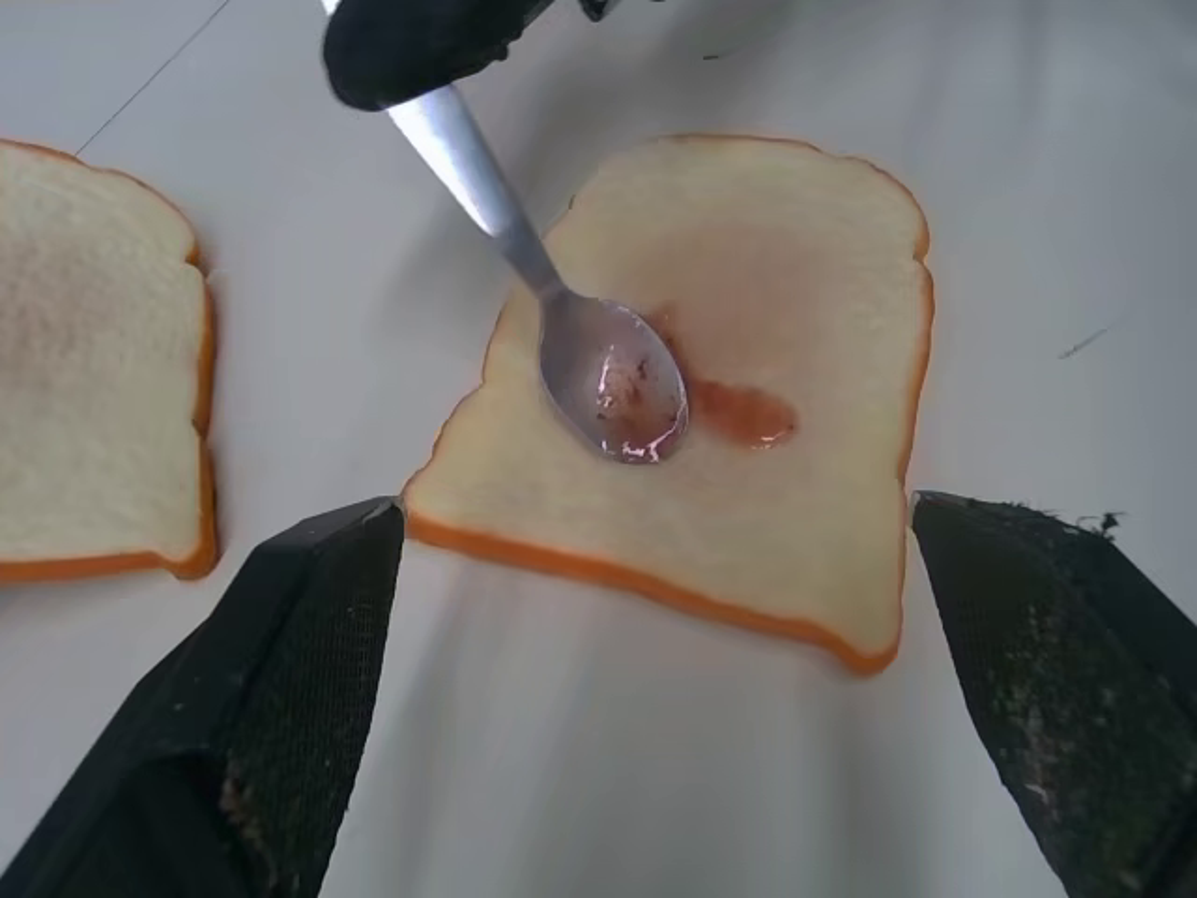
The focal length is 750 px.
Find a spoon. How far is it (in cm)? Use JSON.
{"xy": [608, 373], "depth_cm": 17.6}
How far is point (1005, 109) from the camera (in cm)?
21.8
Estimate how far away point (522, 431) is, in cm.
18.0
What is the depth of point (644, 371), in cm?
17.5
